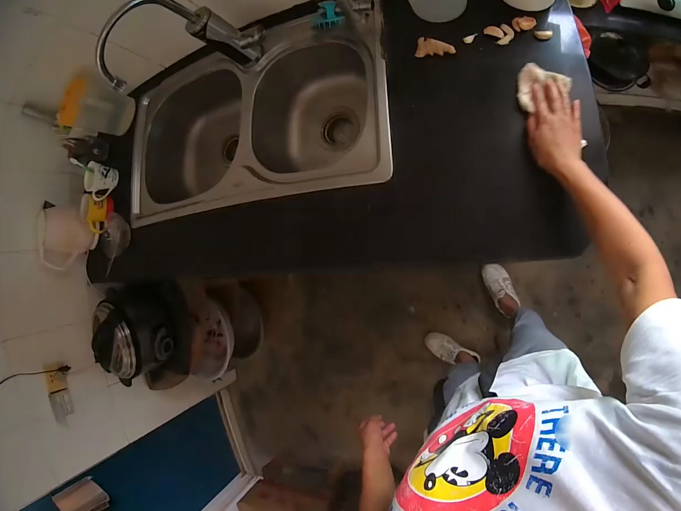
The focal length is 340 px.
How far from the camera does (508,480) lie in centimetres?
18.9

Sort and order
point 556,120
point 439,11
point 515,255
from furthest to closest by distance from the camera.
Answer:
point 515,255 > point 439,11 > point 556,120

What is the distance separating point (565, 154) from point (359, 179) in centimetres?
33.0

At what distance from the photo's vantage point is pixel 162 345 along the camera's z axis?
2.928ft

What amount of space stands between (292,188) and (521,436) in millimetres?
537

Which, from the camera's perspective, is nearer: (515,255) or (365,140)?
(365,140)

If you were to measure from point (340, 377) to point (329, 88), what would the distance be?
1171mm

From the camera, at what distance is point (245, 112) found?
65.6 cm

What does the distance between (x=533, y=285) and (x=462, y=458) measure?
1.095 meters

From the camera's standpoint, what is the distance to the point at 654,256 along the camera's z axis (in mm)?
248

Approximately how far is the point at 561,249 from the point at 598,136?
0.215 m

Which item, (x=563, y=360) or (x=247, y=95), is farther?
(x=247, y=95)

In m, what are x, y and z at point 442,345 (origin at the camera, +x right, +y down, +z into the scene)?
(0.389, 0.354, 1.238)

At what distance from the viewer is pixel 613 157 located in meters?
0.996

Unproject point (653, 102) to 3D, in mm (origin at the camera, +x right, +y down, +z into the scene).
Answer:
(1211, -652, 806)

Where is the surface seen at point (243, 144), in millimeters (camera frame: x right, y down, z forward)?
(-212, -228, 663)

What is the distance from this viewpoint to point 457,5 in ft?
1.514

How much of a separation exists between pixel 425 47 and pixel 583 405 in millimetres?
559

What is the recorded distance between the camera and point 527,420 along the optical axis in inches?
8.53

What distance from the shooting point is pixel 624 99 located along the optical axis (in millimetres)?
865

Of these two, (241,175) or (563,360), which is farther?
(241,175)

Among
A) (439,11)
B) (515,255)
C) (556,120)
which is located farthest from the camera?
(515,255)

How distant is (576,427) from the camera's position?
0.574 feet
